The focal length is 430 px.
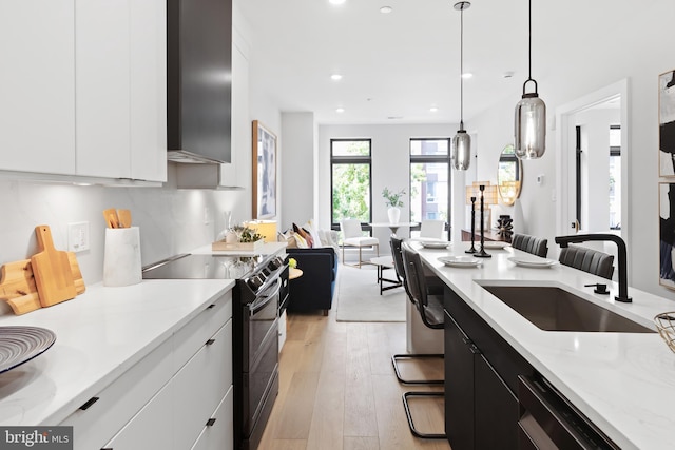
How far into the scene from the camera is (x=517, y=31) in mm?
3693

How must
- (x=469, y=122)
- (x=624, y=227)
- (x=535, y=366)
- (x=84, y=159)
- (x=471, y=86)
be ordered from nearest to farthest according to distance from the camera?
(x=535, y=366)
(x=84, y=159)
(x=624, y=227)
(x=471, y=86)
(x=469, y=122)

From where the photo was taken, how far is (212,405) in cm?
169

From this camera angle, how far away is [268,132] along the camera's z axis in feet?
19.2

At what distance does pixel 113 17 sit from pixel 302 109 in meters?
5.72

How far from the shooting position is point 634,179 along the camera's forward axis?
351cm

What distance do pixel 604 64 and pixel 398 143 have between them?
16.4 ft

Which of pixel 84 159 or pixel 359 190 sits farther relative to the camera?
pixel 359 190

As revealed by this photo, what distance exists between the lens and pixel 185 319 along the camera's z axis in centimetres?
137

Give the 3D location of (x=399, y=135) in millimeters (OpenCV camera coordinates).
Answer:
(1265, -1839, 8750)

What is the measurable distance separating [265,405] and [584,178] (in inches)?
173

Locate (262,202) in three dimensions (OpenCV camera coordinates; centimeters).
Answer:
(-97, -29, 549)

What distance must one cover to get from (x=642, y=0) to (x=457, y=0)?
138cm

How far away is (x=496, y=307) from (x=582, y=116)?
440 centimetres

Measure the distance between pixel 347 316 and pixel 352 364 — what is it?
132 centimetres

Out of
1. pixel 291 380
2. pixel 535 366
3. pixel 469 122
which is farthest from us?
pixel 469 122

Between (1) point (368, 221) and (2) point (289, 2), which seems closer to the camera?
(2) point (289, 2)

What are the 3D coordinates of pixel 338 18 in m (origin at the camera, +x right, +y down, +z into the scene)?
(0.00, -1.67, 3.45)

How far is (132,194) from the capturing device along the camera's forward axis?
214cm

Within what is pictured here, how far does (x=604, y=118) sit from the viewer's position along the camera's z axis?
493cm

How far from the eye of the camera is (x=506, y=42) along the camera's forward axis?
3982 millimetres

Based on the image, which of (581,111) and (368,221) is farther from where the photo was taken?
(368,221)

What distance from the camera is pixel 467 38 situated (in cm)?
389
